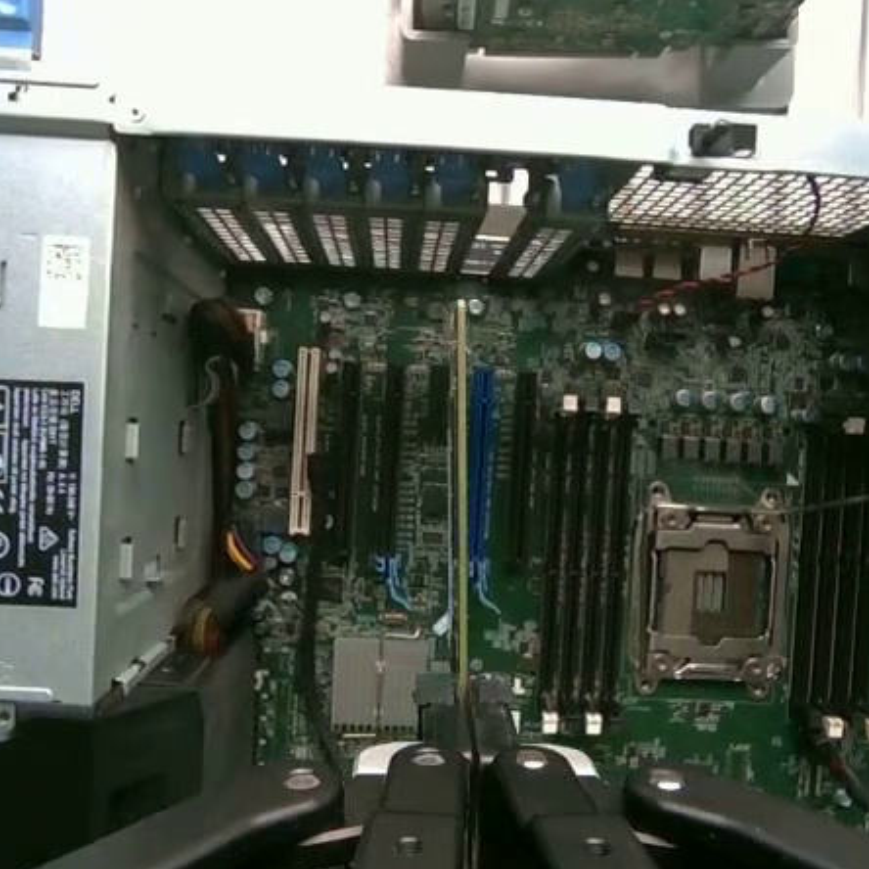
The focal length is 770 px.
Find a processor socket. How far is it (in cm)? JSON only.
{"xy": [711, 564], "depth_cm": 36.9}
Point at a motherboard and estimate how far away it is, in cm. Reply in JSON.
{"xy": [599, 490], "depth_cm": 36.7}
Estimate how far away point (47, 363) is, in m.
0.218
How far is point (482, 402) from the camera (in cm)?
35.9
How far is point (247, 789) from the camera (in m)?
0.094
